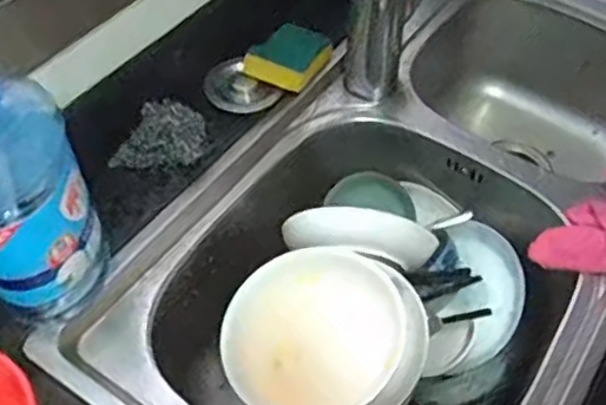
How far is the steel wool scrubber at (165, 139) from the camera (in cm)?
71.7
